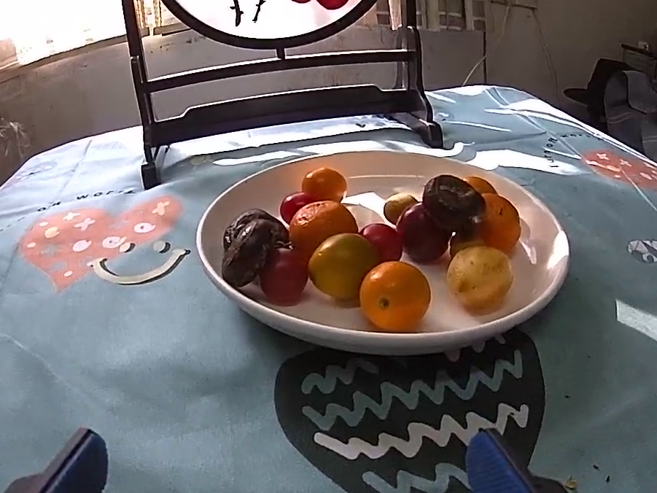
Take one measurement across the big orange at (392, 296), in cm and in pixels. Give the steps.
Actual size ≈ 3.9 cm
Endpoints: (359, 296), (431, 296)
Size in pixels = 431 - 359 = 72 px
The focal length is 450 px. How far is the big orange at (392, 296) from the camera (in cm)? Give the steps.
Distance from the camera = focal length * actual size / size in pixels = 450 * 3.9 / 72 = 24.4 cm
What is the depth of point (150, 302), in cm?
29.6
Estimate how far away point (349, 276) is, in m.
0.252
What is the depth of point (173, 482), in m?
0.189
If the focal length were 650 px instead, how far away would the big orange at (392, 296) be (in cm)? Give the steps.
Distance from the camera = focal length * actual size / size in pixels = 650 * 3.9 / 72 = 35.2 cm
